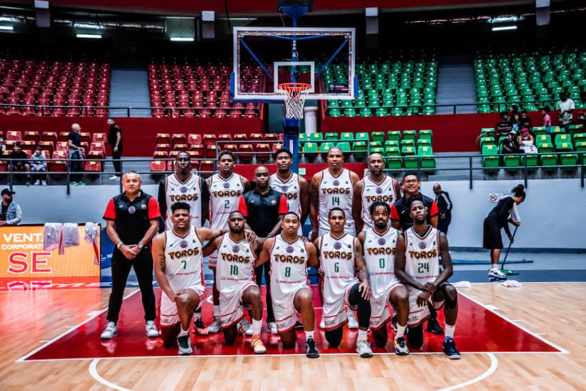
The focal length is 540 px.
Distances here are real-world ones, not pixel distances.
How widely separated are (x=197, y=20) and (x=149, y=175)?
38.8 feet

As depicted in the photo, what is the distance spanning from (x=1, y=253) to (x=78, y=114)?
9.48 meters

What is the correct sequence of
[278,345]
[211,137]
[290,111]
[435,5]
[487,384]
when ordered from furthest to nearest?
[435,5] → [211,137] → [290,111] → [278,345] → [487,384]

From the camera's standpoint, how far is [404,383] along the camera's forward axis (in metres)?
3.98

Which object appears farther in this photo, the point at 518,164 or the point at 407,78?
the point at 407,78

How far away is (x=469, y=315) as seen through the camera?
6.18 m

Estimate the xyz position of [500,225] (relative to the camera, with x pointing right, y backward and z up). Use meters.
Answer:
(3.37, -8.80, -0.48)

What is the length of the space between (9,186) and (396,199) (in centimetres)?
896

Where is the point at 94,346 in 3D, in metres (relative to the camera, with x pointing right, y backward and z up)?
(-1.86, -5.10, -1.42)

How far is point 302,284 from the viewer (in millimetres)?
5094

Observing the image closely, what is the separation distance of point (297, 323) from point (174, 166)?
7.19 meters

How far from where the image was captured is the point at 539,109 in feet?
50.3

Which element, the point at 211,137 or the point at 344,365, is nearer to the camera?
the point at 344,365

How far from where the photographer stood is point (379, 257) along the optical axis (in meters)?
5.10

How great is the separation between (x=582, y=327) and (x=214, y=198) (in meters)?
4.10

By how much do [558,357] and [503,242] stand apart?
7.67 metres

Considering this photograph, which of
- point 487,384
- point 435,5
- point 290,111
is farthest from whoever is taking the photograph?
point 435,5

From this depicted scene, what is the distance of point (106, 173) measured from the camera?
11.2 m

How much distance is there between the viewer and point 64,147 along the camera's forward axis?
13.8 meters

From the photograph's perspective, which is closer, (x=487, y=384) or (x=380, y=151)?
(x=487, y=384)

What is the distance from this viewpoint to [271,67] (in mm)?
16516

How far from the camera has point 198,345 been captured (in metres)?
5.11

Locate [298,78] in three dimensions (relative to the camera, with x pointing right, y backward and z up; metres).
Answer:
(0.12, -11.34, 2.43)
